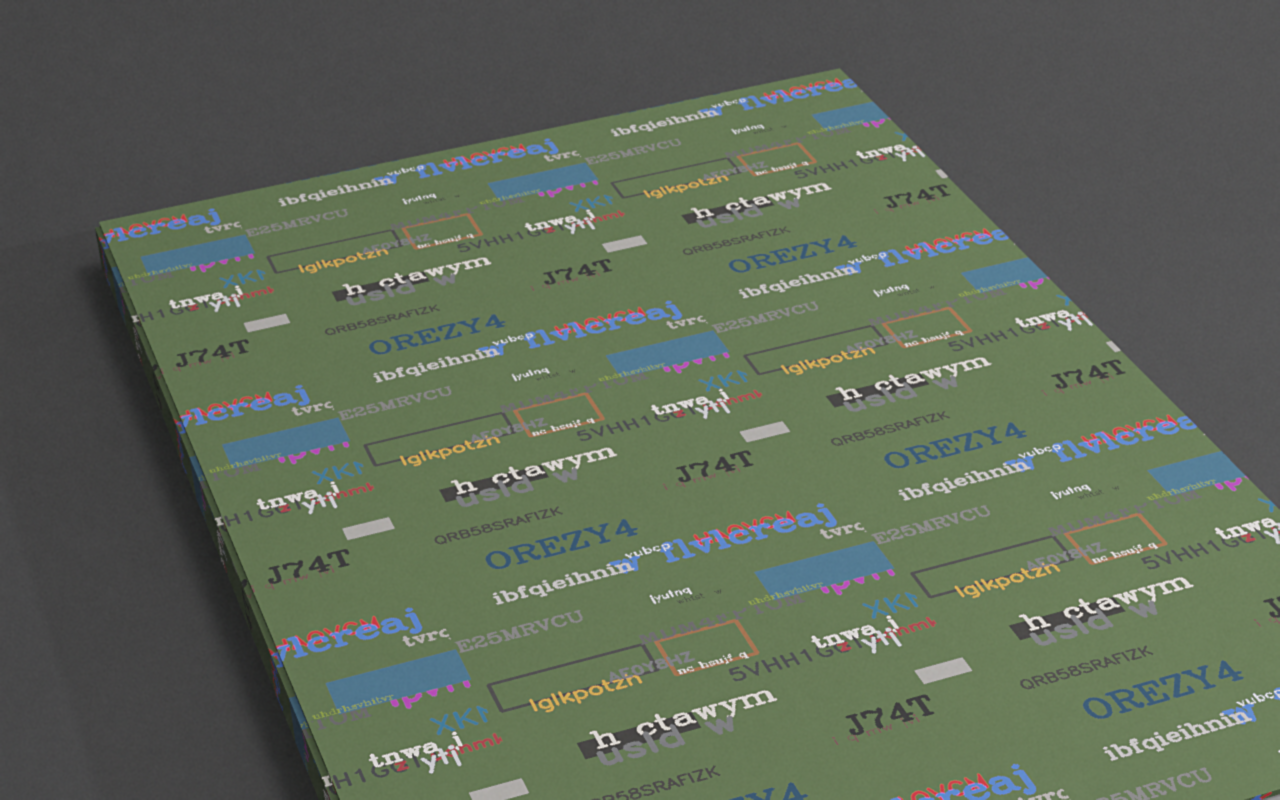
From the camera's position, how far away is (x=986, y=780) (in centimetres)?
37.9

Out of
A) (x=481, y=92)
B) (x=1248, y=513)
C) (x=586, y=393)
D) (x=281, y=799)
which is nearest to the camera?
(x=281, y=799)

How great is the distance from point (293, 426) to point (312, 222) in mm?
71

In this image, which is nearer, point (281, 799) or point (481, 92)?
point (281, 799)

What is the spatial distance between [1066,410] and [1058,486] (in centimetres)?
2.2

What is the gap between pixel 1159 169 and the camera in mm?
543

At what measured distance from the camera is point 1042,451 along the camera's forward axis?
445mm

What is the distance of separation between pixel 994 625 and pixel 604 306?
0.113 metres

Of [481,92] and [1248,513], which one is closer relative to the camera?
[1248,513]

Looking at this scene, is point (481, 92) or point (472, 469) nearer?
point (472, 469)

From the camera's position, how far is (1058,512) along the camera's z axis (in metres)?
0.431

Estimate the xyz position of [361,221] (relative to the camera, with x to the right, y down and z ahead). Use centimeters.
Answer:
(-5.3, -3.4, 52.0)

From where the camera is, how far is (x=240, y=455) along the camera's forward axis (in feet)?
1.491

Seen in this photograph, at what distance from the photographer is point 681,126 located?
547 millimetres

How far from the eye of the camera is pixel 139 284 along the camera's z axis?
19.81 inches

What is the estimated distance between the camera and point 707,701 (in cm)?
39.6

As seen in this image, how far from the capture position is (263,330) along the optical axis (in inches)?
19.20

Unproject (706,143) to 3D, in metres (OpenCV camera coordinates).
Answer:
(0.013, -0.051, 0.540)

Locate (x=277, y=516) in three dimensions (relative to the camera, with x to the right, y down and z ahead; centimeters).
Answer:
(-5.9, 1.9, 43.9)

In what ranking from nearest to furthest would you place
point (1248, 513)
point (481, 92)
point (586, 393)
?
point (1248, 513) < point (586, 393) < point (481, 92)

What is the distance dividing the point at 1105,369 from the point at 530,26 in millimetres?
196

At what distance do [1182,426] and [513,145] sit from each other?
0.158 meters

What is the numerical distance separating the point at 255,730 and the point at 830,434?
10.9 centimetres
